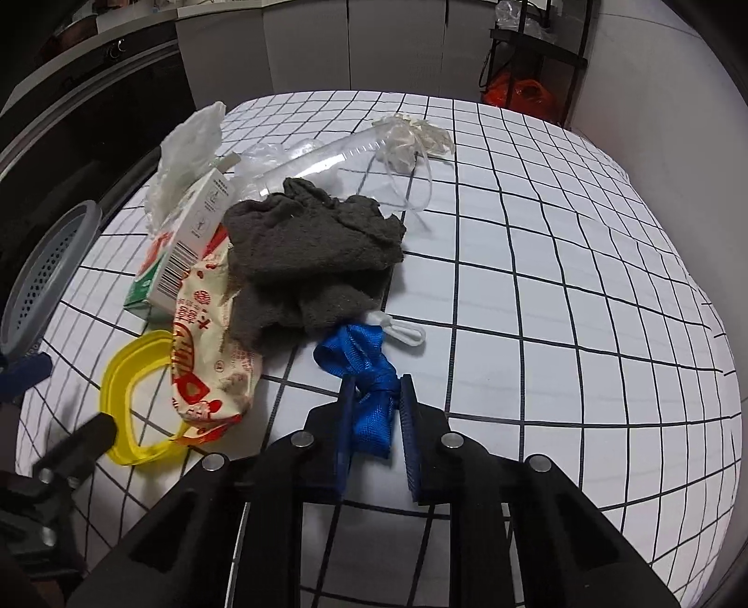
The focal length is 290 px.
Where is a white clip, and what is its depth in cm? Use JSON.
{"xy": [405, 330], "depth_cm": 14.3}
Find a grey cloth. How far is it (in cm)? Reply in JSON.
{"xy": [309, 253], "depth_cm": 11.7}
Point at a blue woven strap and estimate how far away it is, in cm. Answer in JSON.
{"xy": [370, 379], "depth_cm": 12.1}
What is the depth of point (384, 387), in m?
0.121
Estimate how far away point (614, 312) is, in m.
0.152
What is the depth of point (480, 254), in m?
0.176
